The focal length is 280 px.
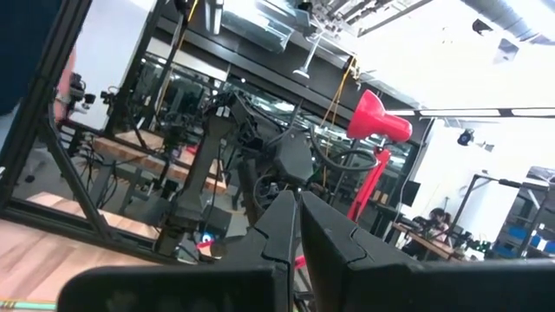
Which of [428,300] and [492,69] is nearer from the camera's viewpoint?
[428,300]

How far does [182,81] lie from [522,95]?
4216 mm

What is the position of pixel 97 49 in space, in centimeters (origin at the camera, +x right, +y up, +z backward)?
(-209.4, 122.1, -326.8)

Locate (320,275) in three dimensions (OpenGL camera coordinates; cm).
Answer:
(1.2, -3.4, -8.0)

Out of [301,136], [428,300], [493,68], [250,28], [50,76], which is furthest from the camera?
[250,28]

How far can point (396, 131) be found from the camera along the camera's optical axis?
637 millimetres

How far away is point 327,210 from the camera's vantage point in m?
0.086

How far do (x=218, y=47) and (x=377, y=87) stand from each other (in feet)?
8.610

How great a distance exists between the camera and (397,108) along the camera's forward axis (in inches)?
174.61

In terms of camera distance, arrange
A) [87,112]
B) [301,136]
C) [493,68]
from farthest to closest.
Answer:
[493,68], [87,112], [301,136]

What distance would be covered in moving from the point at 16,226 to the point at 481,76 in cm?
393.6

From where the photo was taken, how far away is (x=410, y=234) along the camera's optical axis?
131.61 inches

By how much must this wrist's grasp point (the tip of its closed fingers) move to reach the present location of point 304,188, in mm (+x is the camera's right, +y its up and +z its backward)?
(28, -28, -278)

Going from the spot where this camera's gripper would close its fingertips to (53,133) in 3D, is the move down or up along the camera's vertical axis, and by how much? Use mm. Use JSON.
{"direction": "up", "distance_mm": 62}

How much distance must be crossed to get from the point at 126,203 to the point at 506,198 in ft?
14.213

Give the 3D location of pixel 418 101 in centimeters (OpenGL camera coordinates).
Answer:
(212.4, 78.9, -421.9)

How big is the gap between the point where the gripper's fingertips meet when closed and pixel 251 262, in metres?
0.054

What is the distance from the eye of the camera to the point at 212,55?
4.553 m

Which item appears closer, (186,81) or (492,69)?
(492,69)

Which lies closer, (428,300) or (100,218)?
(428,300)

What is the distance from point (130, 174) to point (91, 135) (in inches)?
33.25

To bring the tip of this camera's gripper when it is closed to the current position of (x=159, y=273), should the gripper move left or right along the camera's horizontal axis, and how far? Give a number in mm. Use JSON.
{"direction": "left", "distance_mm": 25}

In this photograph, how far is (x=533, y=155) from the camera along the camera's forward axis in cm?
377.9

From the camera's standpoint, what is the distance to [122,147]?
5.279 feet

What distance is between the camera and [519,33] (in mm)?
2133

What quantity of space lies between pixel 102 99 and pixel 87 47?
1881 millimetres

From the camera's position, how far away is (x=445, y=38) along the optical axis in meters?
2.975
